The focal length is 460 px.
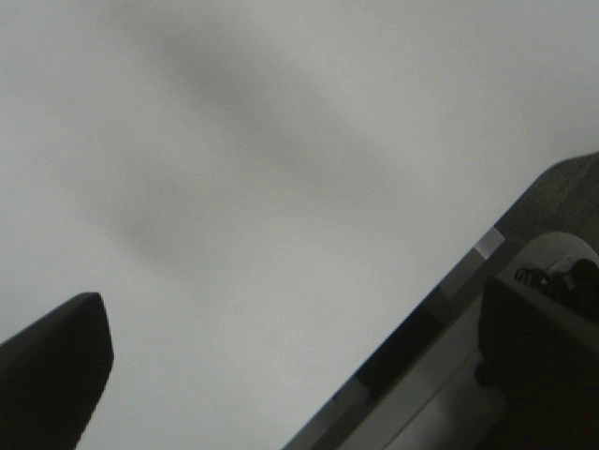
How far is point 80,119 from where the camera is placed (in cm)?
26.1

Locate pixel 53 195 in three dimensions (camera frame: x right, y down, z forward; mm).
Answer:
(-137, -5, 261)

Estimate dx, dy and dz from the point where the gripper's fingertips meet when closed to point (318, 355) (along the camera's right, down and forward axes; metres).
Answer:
(0.013, 0.065, 0.177)

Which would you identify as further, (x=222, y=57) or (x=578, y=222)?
(x=578, y=222)

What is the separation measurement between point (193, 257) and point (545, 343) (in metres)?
0.215

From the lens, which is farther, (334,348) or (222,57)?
(334,348)

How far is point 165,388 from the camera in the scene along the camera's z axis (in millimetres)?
281

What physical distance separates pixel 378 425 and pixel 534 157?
33.1cm

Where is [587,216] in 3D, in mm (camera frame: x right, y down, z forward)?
(778, 31, 1253)

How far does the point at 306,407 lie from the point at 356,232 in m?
0.117

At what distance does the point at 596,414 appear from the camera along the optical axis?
8.1 centimetres

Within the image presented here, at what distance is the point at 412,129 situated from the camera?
30.1 centimetres

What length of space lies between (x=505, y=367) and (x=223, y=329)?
0.202 meters

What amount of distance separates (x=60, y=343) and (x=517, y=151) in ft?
0.993

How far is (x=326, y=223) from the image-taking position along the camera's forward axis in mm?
293

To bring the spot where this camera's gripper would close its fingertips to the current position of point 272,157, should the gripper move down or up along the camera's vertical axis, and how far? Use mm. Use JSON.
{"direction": "up", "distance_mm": 61}

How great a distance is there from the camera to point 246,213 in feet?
0.925

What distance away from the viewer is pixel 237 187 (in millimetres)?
280

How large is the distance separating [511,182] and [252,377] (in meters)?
0.215

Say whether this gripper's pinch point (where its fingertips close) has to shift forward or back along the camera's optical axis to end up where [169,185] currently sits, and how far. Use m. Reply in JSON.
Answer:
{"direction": "forward", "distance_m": 0.151}

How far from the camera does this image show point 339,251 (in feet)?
0.970

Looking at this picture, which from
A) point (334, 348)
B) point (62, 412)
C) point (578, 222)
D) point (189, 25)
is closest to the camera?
point (62, 412)

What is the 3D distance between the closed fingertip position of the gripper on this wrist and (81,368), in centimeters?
5.1

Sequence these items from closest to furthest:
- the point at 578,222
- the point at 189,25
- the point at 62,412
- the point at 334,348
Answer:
1. the point at 62,412
2. the point at 189,25
3. the point at 334,348
4. the point at 578,222

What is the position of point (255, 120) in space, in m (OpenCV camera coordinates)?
(-0.026, -0.051, 0.279)

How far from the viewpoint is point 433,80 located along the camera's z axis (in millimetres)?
301

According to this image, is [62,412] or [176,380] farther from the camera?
[176,380]
